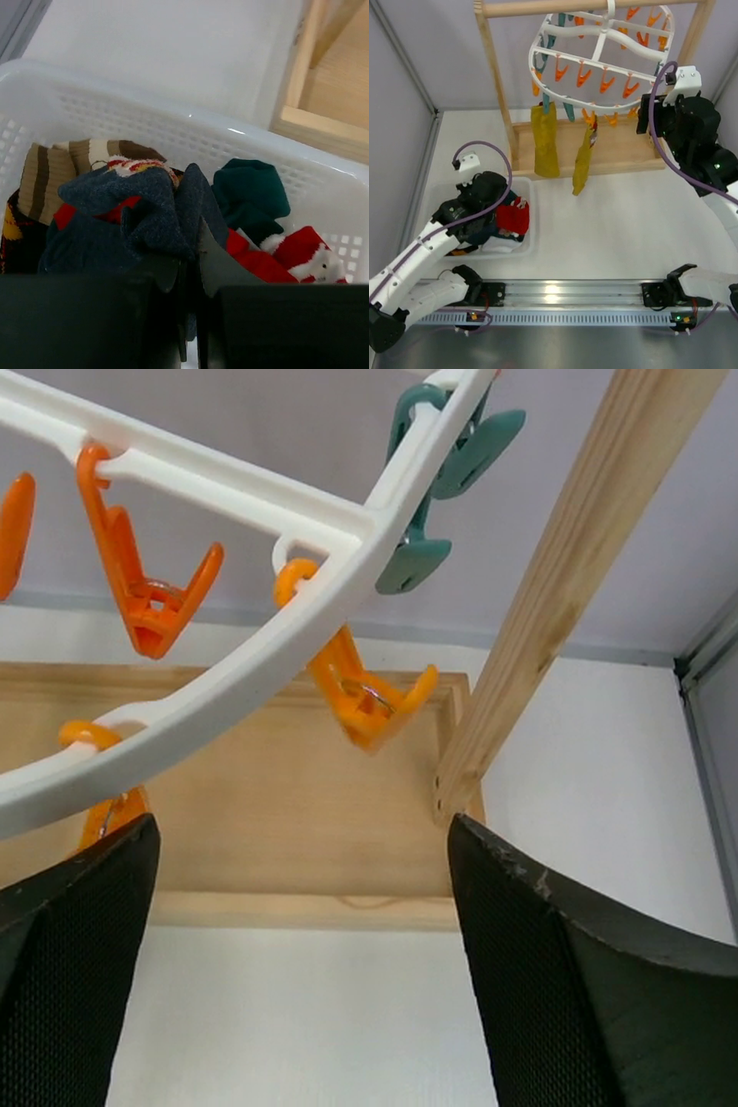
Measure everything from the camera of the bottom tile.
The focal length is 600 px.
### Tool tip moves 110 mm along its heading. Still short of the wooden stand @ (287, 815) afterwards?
Yes.

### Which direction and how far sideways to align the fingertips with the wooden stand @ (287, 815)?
About 23 mm to the left, I think.

